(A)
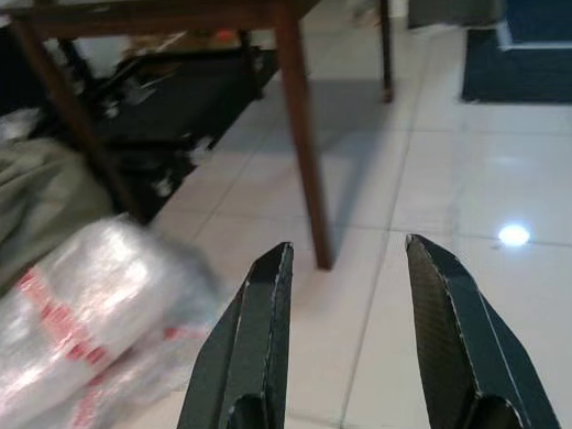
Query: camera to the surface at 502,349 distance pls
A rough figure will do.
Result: It's 71mm away.
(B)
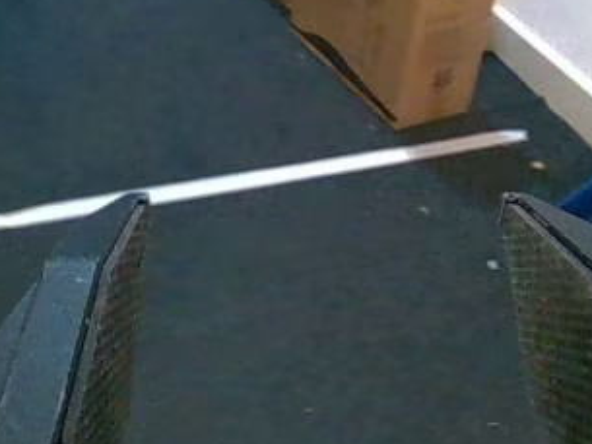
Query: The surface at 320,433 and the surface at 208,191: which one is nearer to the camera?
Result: The surface at 320,433, by the look of it.
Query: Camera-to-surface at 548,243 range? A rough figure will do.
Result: Looks like 97mm.
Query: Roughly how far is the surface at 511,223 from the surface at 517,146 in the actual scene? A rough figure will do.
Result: Looks like 1342mm.
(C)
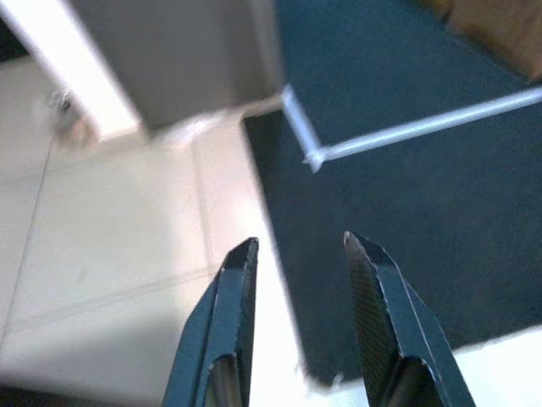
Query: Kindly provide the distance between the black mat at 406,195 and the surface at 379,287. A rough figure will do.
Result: Looks like 894mm.
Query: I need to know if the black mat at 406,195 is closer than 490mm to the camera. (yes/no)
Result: No
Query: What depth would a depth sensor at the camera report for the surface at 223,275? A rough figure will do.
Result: Looks like 87mm.
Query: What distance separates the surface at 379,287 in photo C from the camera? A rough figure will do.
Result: Maybe 78mm.
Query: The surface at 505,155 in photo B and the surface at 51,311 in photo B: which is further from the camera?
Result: The surface at 505,155 in photo B is farther.
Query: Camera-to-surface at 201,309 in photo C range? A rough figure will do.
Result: That's 80mm.
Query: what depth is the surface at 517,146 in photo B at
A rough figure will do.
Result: 1406mm from the camera.
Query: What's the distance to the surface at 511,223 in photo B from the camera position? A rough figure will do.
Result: Depth: 118mm.
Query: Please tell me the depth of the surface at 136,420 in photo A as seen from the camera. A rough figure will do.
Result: Its depth is about 937mm.
